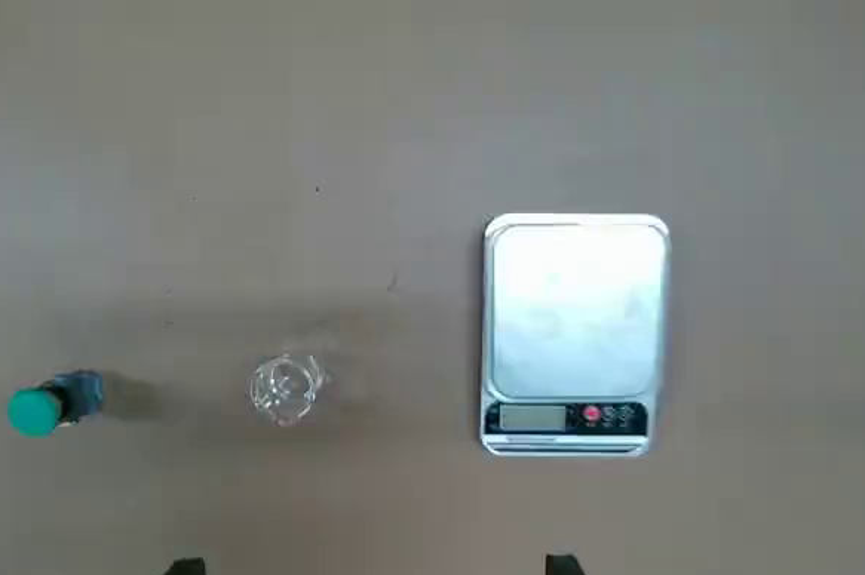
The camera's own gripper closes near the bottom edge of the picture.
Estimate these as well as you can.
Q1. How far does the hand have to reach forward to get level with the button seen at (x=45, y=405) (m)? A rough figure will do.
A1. 0.27 m along the approach axis.

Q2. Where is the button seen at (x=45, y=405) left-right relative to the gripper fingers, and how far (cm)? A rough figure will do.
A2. From here, 27 cm to the left.

